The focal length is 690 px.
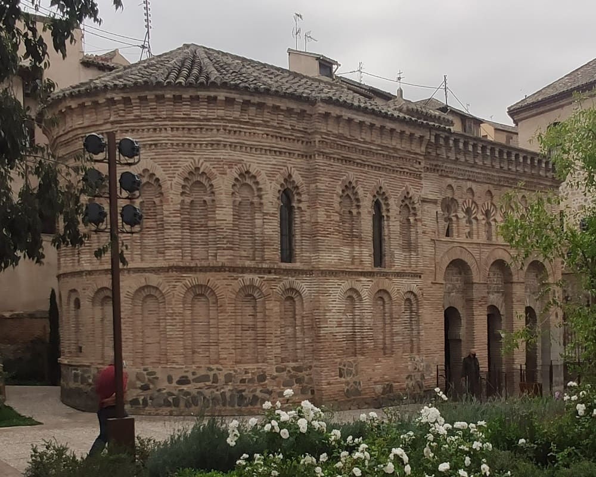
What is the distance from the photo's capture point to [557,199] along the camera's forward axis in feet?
41.1

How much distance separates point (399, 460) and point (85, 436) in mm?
6975

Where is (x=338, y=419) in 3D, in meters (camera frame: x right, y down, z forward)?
(0.71, 3.13, 11.95)

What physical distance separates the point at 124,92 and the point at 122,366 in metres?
7.28

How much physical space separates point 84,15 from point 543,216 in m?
8.09

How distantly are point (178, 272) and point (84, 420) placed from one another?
3382 millimetres

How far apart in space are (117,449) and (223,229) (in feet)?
22.5

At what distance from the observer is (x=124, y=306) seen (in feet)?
46.1

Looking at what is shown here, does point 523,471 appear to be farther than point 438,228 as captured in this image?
No

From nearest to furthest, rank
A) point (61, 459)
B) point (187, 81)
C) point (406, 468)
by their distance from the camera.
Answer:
point (406, 468), point (61, 459), point (187, 81)

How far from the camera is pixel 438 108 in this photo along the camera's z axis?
27.6 meters

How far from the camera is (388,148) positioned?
664 inches

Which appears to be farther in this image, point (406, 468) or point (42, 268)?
point (42, 268)

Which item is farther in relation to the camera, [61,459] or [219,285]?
[219,285]

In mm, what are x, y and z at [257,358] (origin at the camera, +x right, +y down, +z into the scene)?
(-847, 2479, 14328)

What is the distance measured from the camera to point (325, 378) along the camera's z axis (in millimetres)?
14953

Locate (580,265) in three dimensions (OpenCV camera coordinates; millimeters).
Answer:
(4837, 455, 11836)

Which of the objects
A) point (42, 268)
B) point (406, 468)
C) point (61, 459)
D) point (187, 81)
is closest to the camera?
point (406, 468)

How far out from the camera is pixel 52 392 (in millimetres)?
17469

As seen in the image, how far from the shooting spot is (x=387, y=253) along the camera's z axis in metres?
16.9

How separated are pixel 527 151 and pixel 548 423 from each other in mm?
13616

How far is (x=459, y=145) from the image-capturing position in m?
18.5

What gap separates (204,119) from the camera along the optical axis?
1413 cm
